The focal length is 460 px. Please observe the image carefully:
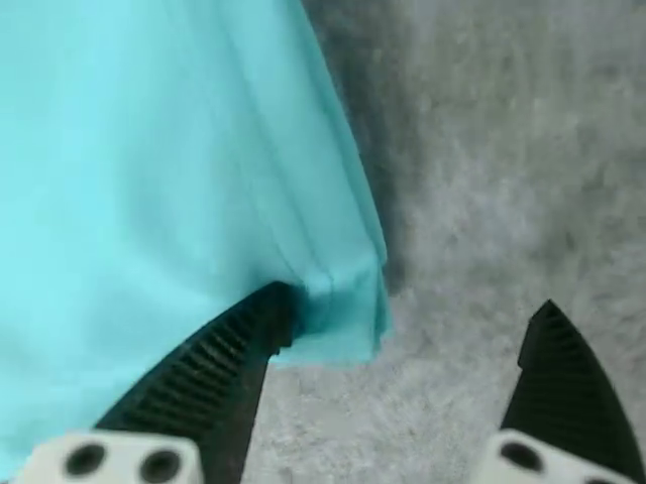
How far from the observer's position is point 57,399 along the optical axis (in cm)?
15.1

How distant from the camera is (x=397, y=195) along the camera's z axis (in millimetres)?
116

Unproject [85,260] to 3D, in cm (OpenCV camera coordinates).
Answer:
(-6.3, 0.6, 12.4)

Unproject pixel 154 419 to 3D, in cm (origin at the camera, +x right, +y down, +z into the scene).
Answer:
(-2.9, 3.3, 8.2)

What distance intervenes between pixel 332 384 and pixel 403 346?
0.028m

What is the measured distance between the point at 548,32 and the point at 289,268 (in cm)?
8.0

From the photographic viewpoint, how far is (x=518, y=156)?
0.109 m

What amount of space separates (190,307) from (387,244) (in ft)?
0.188

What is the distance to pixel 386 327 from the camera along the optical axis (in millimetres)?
135

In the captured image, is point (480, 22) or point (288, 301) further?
point (288, 301)

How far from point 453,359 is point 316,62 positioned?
0.320 ft

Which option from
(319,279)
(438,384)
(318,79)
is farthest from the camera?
(438,384)

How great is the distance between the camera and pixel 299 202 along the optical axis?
112 mm

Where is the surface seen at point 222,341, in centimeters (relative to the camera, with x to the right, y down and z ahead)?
(-2.2, 2.4, 10.4)

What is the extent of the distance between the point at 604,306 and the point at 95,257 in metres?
0.141

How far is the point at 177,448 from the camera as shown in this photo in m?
0.074

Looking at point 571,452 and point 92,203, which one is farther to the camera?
point 92,203

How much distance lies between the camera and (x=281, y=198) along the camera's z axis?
11.2 cm

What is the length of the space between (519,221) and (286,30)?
7.4 cm

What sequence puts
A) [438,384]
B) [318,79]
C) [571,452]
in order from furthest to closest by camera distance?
[438,384], [318,79], [571,452]

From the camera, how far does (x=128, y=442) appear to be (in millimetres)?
75

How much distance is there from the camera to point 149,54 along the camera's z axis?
0.097 m

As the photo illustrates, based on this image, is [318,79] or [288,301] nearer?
[318,79]
